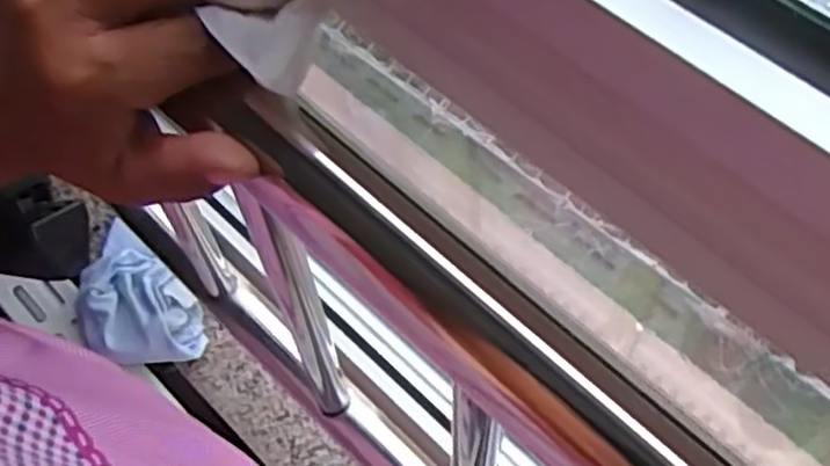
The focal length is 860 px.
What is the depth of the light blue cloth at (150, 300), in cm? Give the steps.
Edge pixels: (119, 219), (120, 364)
Physical size: about 12.4 cm
Apparent size = sqrt((120 - 119)^2 + (364 - 219)^2) = 145 px
Distance = focal length * physical size / apparent size = 860 * 12.4 / 145 = 73.5 cm
